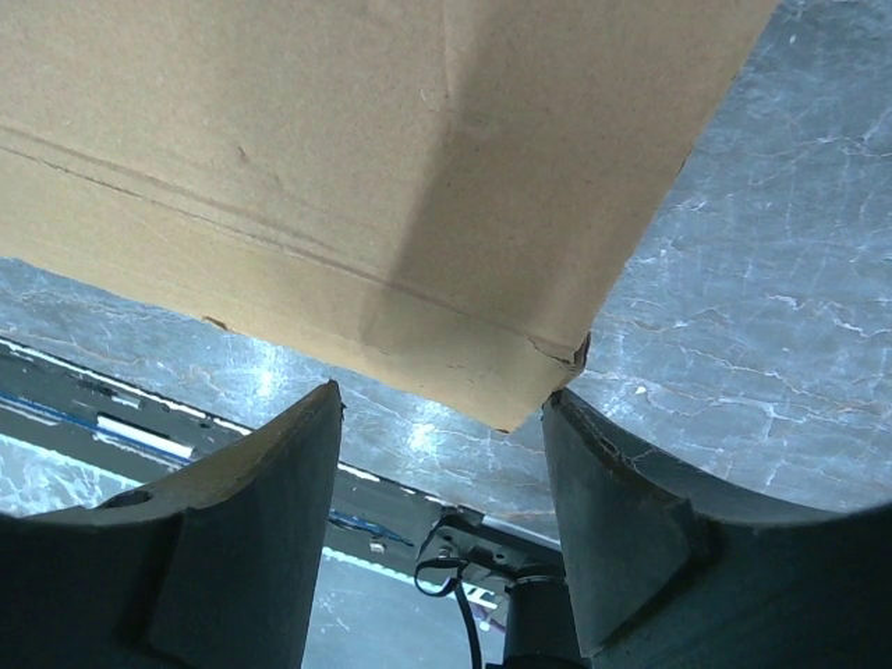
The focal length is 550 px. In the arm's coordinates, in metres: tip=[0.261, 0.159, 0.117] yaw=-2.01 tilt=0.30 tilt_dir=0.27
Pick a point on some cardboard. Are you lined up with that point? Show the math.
Cardboard: at (407, 191)
Spot straight below the gripper: (441, 389)
Gap right in the picture ≈ -0.007 m
Gap up in the picture ≈ 0.059 m
Picture right, in the arm's axes = (cos(yaw), sin(yaw)) = (cos(-2.01), sin(-2.01)) = (-0.425, -0.905)
Picture up, in the arm's axes = (-sin(yaw), cos(yaw)) = (0.905, -0.425)
Move = gap right × picture right + gap up × picture up = -0.007 × (-0.425, -0.905) + 0.059 × (0.905, -0.425) = (0.056, -0.019) m
Goal = tip + move = (0.261, 0.159) + (0.056, -0.019) = (0.317, 0.140) m
Distance to move = √(0.056² + (-0.019)²) = 0.059 m
Lined up (within 0.02 m)? 0.059 ≥ 0.02, so no
